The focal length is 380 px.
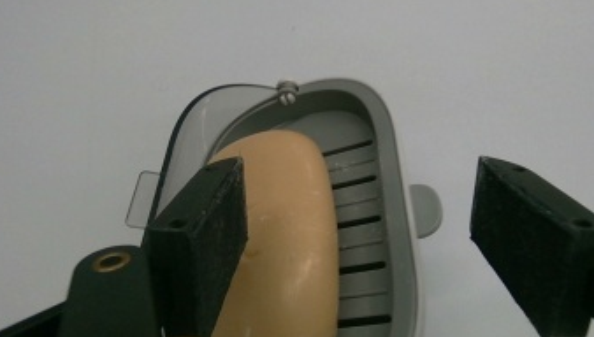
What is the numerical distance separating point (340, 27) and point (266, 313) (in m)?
0.212

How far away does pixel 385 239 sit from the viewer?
0.423ft

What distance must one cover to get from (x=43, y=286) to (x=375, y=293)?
0.467 feet

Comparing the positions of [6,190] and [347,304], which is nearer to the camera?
[347,304]

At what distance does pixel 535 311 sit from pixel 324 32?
8.87 inches

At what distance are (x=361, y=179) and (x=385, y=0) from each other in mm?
195

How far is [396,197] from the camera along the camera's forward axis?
133 mm

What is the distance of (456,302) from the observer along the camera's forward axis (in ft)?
0.536

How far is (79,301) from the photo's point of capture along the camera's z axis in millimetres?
59

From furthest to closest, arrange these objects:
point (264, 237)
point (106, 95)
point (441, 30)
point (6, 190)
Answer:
point (441, 30) > point (106, 95) > point (6, 190) > point (264, 237)

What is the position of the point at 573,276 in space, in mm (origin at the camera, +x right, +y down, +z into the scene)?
(50, 19, 65)

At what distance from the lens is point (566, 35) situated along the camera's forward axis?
0.859 feet

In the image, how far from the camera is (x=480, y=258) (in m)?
0.174

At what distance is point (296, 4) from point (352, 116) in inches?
6.25

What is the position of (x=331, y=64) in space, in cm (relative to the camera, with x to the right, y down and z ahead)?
(2.2, -6.7, 24.4)

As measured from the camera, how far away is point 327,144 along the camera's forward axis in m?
0.156

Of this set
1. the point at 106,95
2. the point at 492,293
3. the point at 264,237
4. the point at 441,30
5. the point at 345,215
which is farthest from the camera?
the point at 441,30

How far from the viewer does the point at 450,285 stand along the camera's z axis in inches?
6.59

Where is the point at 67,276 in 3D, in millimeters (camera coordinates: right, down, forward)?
(-99, 47, 172)

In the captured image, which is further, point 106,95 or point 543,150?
point 106,95

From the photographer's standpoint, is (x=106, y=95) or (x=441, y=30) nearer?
(x=106, y=95)

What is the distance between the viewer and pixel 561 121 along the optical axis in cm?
21.8

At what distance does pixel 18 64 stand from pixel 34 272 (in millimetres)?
141
